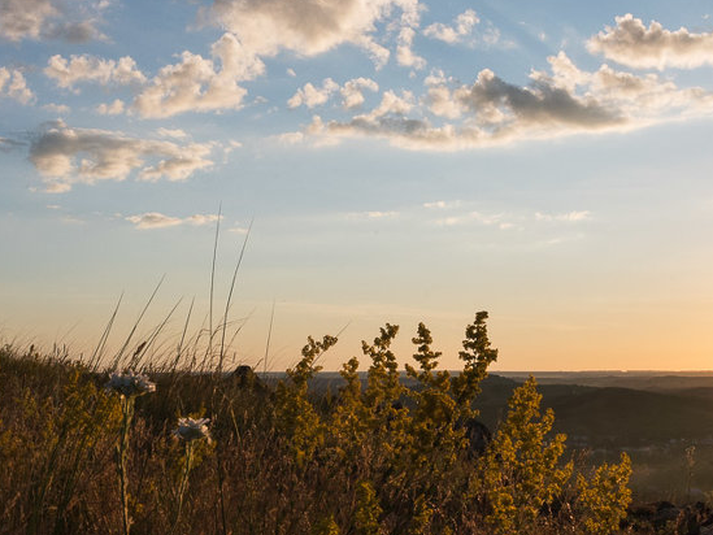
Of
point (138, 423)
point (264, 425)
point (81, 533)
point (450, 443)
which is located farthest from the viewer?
point (264, 425)

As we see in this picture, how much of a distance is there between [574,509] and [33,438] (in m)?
3.30

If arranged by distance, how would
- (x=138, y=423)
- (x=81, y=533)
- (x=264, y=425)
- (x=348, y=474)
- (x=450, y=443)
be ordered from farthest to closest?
(x=264, y=425) > (x=138, y=423) > (x=348, y=474) > (x=450, y=443) > (x=81, y=533)

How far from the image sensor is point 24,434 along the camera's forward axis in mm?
4259

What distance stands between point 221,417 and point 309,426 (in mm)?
3613

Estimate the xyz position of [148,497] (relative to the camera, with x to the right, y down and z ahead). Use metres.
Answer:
(-0.88, 0.98, 3.73)

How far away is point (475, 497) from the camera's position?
4898 millimetres

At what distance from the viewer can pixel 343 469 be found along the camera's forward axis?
4559 millimetres

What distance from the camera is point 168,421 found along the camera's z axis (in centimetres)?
707

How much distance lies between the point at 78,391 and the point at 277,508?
1.27 meters

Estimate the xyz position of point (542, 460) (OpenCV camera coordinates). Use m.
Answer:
(0.79, 0.83, 3.82)

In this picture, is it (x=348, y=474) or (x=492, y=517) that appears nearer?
(x=492, y=517)

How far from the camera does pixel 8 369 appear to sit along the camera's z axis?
9743 millimetres

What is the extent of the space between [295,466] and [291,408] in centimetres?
41

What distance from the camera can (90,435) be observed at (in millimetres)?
3709

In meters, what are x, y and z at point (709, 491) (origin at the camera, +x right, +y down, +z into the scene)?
(2.87, 1.83, 7.34)

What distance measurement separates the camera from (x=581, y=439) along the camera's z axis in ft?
51.4

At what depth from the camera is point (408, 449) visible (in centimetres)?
391

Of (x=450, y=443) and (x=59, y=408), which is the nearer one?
(x=450, y=443)

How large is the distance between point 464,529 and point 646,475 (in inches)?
214

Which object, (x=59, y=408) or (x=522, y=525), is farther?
(x=59, y=408)

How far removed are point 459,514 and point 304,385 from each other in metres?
1.36

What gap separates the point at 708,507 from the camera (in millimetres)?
6019
